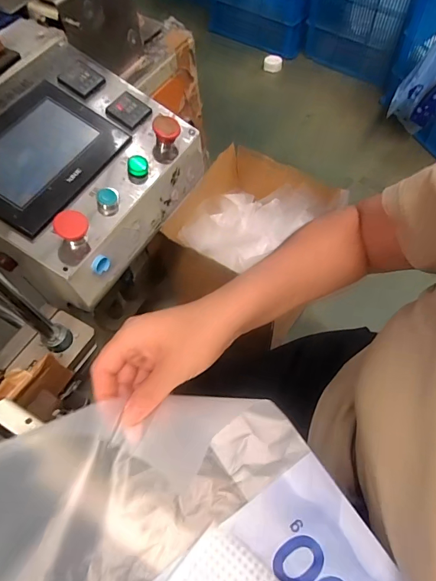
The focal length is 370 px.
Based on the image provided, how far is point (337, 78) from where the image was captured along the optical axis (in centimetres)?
202.2

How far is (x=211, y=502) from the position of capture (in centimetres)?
27.8

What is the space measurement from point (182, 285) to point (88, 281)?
0.57m

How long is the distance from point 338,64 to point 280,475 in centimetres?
228.3

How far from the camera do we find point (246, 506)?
27.7cm

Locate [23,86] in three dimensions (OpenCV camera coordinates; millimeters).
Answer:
(-272, -284, 570)

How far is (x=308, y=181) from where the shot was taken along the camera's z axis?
1.03 meters

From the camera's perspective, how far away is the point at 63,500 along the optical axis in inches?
11.04

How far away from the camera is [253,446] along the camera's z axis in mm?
289

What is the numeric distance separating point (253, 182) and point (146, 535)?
1.01 metres

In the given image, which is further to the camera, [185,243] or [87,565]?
[185,243]

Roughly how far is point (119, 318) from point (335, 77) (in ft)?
5.92

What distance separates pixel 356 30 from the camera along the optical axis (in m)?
1.86

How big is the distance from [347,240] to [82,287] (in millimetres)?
343

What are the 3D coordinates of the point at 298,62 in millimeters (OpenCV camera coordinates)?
(452, -1221, 2092)

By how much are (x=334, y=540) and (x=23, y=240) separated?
46.4cm

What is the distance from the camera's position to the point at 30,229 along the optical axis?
1.582 feet

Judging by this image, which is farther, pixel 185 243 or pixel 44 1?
pixel 185 243

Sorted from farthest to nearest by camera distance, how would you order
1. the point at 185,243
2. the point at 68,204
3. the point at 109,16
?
the point at 185,243 > the point at 109,16 > the point at 68,204

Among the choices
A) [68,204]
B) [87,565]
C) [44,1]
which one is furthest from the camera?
[44,1]

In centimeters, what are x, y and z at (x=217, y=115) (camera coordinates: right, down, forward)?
(1.1, -85.4, 192.4)

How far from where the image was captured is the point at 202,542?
269mm

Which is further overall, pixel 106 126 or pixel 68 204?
pixel 106 126
